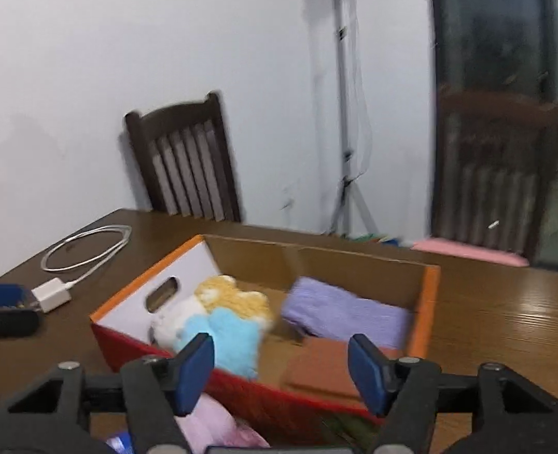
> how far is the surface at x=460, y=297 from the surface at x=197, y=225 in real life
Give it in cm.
51.9 cm
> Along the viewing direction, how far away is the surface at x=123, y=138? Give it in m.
0.924 m
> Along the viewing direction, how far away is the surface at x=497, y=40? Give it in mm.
1484 mm
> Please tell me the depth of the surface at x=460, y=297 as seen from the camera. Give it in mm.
476 mm
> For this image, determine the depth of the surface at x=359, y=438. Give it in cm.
26.4 cm
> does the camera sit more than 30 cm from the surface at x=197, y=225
yes
